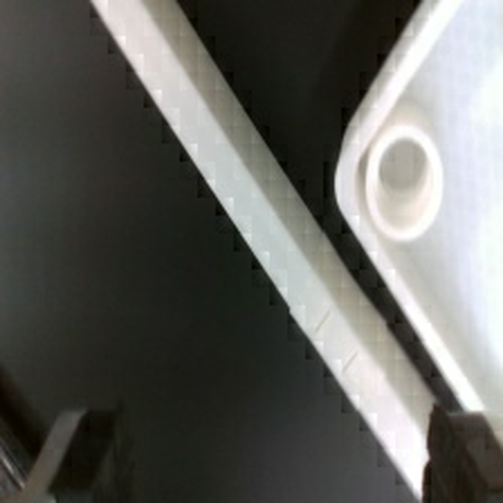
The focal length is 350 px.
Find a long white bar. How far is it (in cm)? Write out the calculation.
Location: (156, 37)
Opposite edges: (253, 249), (309, 213)
Size in pixels = √((309 − 253)² + (249 − 213)²) = 67 px
Physical size ≈ 3.7 cm
Distance = focal length × physical size / size in pixels = 350 × 3.7 / 67 = 19.3 cm
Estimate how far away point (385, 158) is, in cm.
18.8
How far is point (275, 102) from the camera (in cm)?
20.3
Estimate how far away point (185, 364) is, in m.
0.278
